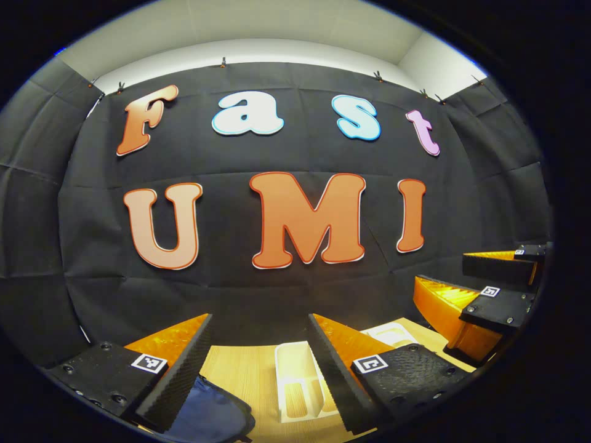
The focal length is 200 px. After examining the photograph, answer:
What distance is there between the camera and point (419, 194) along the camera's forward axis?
2.406 ft

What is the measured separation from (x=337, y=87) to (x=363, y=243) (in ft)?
2.333

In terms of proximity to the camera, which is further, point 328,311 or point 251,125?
point 328,311

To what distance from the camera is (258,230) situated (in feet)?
1.942

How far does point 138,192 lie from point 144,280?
0.372m

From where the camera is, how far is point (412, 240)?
73.7 cm

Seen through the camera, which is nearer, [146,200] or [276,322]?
[146,200]

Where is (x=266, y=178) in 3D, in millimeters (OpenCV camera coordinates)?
(-83, -149, 577)

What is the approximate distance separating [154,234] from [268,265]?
1.304 ft

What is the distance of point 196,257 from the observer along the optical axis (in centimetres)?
55.8

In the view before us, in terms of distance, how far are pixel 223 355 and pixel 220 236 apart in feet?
1.750

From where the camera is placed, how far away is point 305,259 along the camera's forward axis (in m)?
0.620

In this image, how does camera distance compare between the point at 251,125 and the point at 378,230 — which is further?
the point at 378,230

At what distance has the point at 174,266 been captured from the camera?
545 millimetres

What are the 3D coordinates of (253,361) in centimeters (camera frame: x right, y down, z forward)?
(-12.1, 57.5, 53.1)

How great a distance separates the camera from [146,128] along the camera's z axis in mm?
502

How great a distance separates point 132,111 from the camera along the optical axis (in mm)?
471

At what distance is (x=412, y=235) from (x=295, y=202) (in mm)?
536

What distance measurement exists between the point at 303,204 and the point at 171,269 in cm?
50.7

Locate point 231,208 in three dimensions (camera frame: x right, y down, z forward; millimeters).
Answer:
(-193, -44, 569)

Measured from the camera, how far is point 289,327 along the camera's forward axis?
2.160 ft
